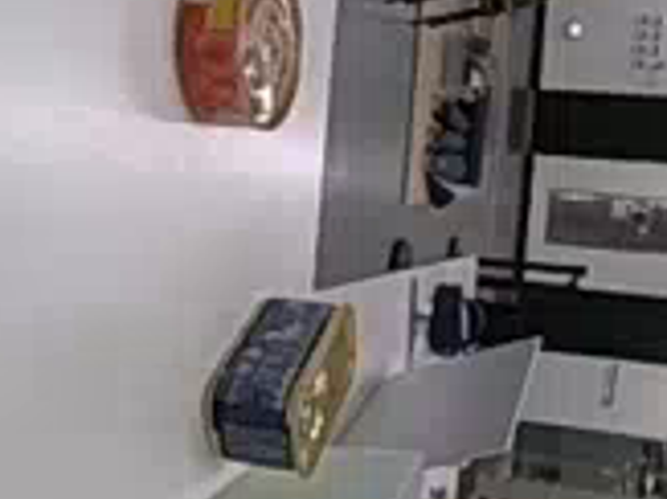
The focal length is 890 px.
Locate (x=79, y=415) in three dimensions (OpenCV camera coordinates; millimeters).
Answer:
(-100, 66, 366)

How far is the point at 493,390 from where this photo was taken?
3.602 ft

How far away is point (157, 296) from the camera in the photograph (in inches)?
16.19

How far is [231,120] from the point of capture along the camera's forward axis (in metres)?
0.40

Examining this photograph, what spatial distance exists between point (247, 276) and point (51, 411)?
0.17m

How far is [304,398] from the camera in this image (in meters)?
0.46

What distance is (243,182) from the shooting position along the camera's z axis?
1.591 ft

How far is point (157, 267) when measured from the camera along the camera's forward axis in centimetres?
41.0

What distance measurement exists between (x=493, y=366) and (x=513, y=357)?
30 millimetres

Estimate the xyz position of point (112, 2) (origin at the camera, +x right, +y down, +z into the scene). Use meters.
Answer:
(-0.086, -0.098, 0.350)

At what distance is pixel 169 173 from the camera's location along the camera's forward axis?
0.41 meters

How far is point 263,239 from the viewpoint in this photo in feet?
1.72

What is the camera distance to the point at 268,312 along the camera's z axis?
0.51 m

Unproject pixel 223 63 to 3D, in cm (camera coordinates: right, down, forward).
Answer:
(-4.6, -7.8, 37.2)
